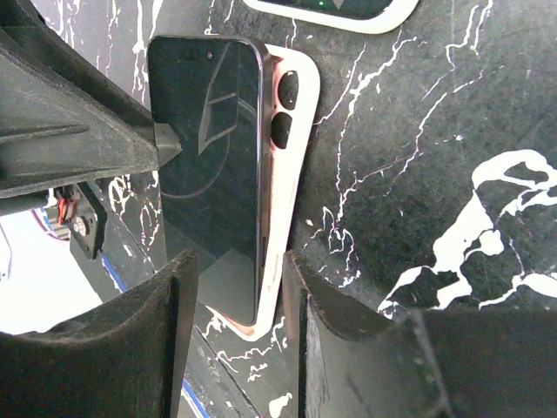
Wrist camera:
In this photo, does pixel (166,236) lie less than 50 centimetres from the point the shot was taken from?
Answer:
yes
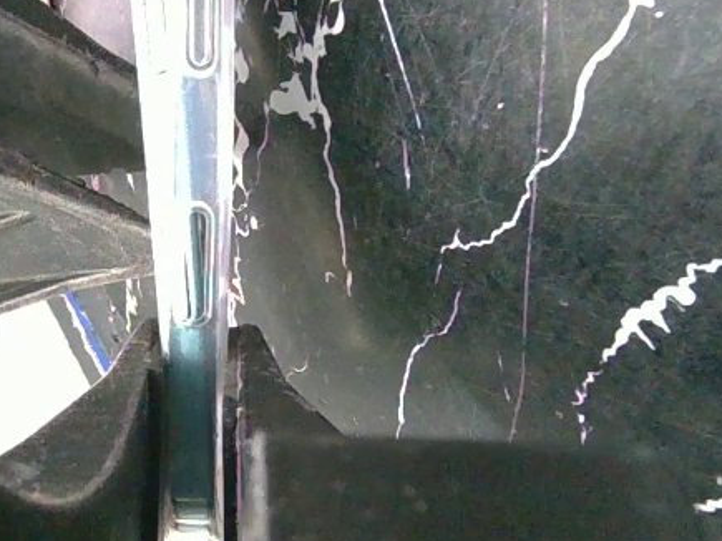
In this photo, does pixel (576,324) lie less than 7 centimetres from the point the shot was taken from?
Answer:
no
